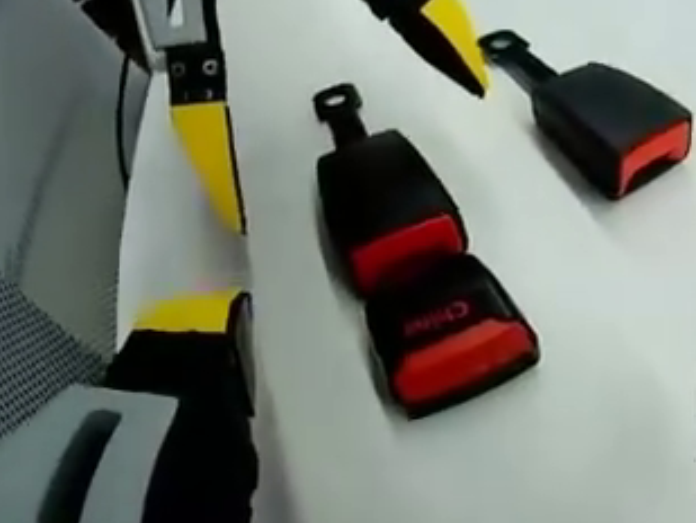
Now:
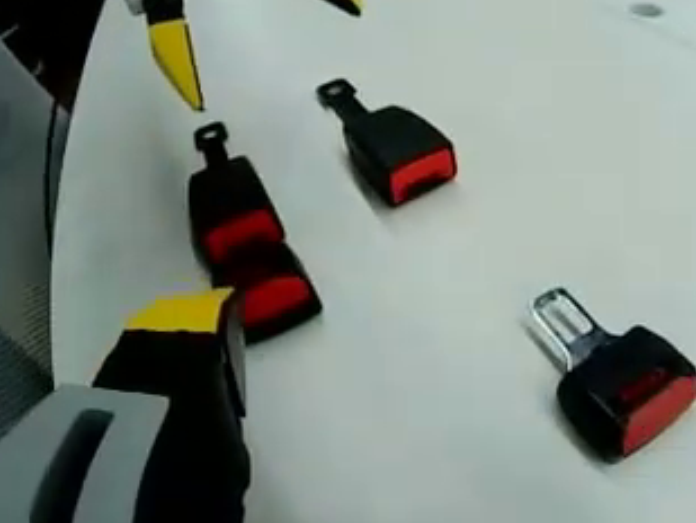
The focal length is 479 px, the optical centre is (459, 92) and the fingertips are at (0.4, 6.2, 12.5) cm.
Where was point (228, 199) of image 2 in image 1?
[380, 196]
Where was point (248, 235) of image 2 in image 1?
[419, 248]
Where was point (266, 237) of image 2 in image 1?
[446, 250]
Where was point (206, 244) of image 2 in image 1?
[351, 261]
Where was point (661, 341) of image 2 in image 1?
out of view
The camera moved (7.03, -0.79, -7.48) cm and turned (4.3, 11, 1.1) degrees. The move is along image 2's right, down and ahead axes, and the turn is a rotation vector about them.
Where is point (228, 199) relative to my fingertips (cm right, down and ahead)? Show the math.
In image 1: (380, 196)
Lens distortion: too large to triangulate
Depth: about 24.4 cm
Right of the camera: about -13.1 cm
Down from the camera: about 6.1 cm
Offset = (right, down, depth) - fingertips = (-13.1, 6.1, 24.4) - (0.4, 6.2, 12.5) = (-13.5, -0.1, 11.9) cm
Is that point where the fingertips would close? no
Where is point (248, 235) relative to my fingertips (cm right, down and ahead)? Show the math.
In image 1: (419, 248)
Lens distortion: too large to triangulate
Depth: about 23.3 cm
Right of the camera: about -11.4 cm
Down from the camera: about 7.8 cm
Offset = (right, down, depth) - fingertips = (-11.4, 7.8, 23.3) - (0.4, 6.2, 12.5) = (-11.8, 1.6, 10.8) cm
Is that point where the fingertips would close? no
